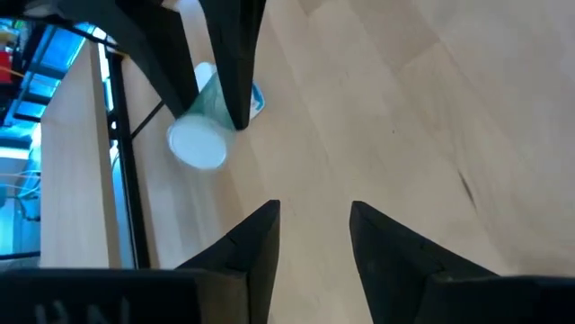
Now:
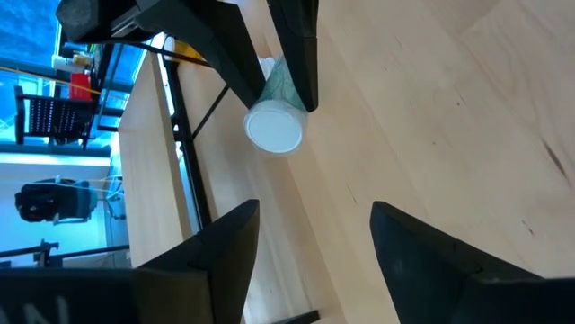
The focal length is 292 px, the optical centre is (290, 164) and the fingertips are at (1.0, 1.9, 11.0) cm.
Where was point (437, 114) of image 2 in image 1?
[374, 139]
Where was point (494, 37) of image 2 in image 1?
[426, 77]
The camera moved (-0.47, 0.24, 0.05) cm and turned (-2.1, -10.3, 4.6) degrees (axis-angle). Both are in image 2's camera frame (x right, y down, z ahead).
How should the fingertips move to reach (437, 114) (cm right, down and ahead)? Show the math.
In image 1: (374, 139)
Lens distortion: small
Corrected for the turn = (374, 139) rotated by (2.1, 10.3, -4.6) degrees = (432, 117)
Disparity in x = 432 - 437 = -5 px, too small to triangulate
Depth by eye ~ 26.1 cm
Right of the camera ~ 13.3 cm
Down from the camera ~ -4.5 cm
From the fingertips = (right, down, depth) - fingertips = (13.3, -4.5, 26.1) - (1.0, 1.9, 11.0) = (12.3, -6.4, 15.1) cm
Between the fingers? no
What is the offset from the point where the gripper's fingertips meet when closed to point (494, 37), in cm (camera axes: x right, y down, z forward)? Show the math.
In image 1: (426, 77)
Lens distortion: small
Corrected for the turn = (426, 77) rotated by (2.1, 10.3, -4.6) degrees = (490, 41)
Disparity in x = 490 - 494 = -4 px, too small to triangulate
Depth by eye ~ 22.9 cm
Right of the camera ~ 16.3 cm
Down from the camera ~ -10.1 cm
From the fingertips = (right, down, depth) - fingertips = (16.3, -10.1, 22.9) - (1.0, 1.9, 11.0) = (15.3, -12.0, 11.9) cm
Between the fingers? no
